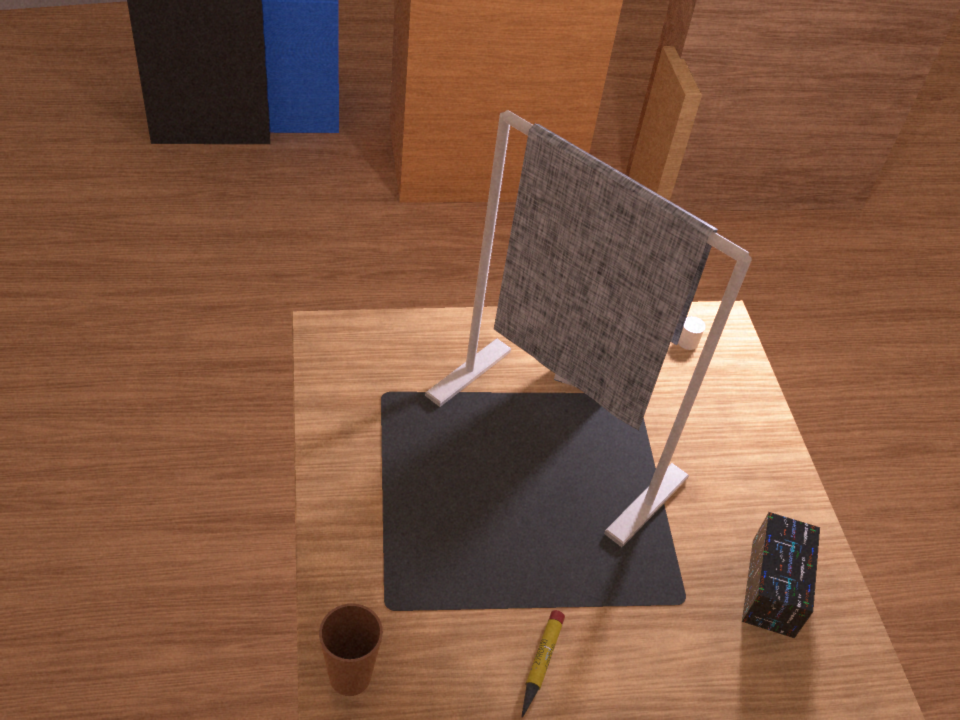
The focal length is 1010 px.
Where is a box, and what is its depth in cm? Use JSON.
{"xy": [782, 575], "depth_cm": 125.5}
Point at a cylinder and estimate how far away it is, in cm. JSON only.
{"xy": [691, 333], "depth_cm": 157.9}
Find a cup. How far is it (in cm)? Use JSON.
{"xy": [350, 641], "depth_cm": 117.2}
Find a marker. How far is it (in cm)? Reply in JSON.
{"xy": [542, 657], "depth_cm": 120.5}
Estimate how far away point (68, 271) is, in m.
2.807
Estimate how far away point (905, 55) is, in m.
2.934
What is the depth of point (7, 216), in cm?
293.1
